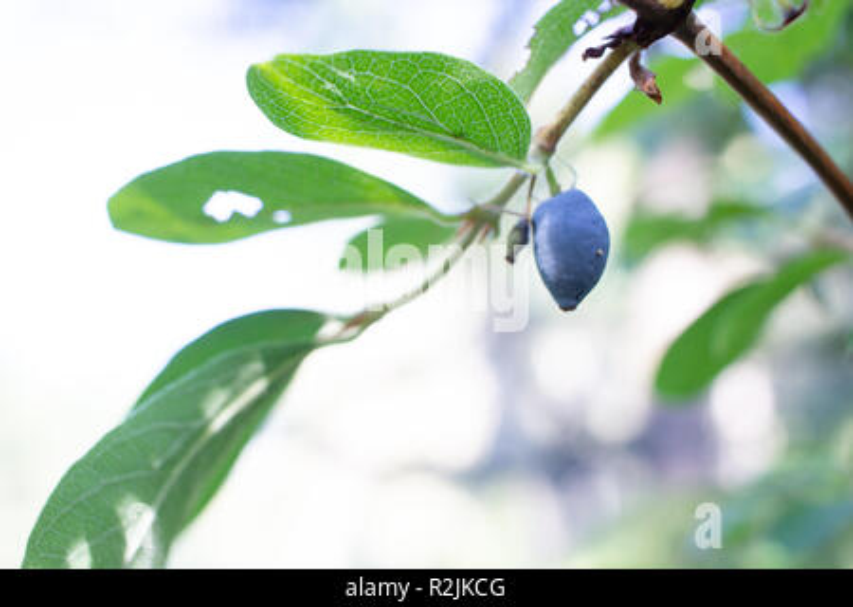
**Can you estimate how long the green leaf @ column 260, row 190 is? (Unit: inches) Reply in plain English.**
It measures roughly 1.8 inches.

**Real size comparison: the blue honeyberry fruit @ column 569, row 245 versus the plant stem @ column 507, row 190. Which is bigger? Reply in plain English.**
The plant stem is the bigger object.

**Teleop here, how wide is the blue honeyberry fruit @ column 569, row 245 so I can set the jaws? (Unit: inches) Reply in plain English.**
I'd say 0.4 inches.

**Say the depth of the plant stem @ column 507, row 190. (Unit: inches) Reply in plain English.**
It's about 6.7 inches away.

